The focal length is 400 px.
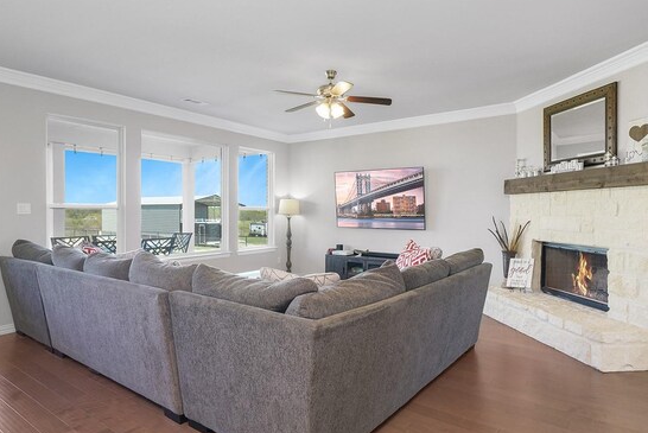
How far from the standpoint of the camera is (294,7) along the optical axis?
2.69 meters

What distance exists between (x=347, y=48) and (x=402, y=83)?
3.61 ft

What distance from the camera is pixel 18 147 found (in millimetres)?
4206

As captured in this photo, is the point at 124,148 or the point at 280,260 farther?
the point at 280,260

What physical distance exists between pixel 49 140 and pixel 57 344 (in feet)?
9.54

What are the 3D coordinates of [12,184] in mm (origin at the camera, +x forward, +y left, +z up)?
(4181, 3137, 324)

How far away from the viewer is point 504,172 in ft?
16.4

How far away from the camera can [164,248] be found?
5.92 metres

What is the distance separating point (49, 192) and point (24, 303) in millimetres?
1711

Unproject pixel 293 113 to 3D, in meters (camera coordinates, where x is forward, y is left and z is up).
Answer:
(5.54, 0.41, 1.43)

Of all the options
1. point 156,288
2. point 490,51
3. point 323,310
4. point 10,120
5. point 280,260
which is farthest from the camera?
point 280,260

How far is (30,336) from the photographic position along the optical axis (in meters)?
3.97

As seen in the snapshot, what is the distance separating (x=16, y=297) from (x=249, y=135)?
3770 mm

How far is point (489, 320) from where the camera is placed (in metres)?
4.42

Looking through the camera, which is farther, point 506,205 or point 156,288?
point 506,205

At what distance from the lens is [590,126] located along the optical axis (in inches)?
150

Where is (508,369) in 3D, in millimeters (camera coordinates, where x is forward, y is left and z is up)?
(3088, -1471, -1218)

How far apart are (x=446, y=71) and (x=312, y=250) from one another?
4.01m

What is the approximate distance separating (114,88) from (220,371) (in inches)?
150

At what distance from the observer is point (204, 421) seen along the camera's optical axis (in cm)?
227

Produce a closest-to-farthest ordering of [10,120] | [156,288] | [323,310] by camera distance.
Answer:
1. [323,310]
2. [156,288]
3. [10,120]

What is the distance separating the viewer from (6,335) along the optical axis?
13.6 ft

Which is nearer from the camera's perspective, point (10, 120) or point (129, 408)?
point (129, 408)
